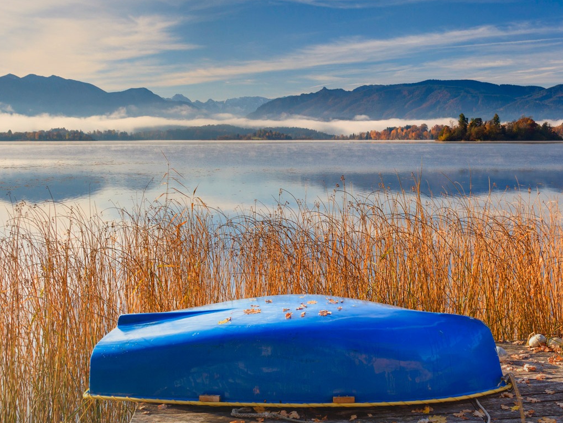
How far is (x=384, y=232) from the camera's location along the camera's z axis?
5765mm

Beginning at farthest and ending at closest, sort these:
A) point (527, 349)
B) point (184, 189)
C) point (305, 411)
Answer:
point (184, 189), point (527, 349), point (305, 411)

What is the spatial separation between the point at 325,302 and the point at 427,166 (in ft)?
85.6

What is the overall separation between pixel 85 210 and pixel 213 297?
8.43 meters

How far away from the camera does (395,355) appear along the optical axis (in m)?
3.25

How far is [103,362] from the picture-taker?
11.8ft

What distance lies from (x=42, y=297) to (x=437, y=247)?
3.54 metres

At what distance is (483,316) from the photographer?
16.9ft

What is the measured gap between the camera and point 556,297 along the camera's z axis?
5046 millimetres

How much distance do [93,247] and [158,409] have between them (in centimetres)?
246

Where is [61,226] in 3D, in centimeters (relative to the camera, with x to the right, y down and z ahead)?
(-273, 20, 782)

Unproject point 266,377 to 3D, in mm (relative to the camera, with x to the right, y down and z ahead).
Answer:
(-76, 948, 3348)

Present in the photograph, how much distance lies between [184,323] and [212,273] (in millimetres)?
2342

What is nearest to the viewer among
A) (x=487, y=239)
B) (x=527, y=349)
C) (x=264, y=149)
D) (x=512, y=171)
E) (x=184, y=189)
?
(x=527, y=349)

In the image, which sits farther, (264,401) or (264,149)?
(264,149)

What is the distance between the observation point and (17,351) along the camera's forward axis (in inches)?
184

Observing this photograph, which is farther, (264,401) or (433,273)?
(433,273)

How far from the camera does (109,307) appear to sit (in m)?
5.41

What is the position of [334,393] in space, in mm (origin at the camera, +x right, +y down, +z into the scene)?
(303, 1034, 3261)

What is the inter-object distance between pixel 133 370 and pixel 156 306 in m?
2.13

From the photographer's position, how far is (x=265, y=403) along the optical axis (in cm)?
335

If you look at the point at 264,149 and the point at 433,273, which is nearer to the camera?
the point at 433,273

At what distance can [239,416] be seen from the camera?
3.33 metres
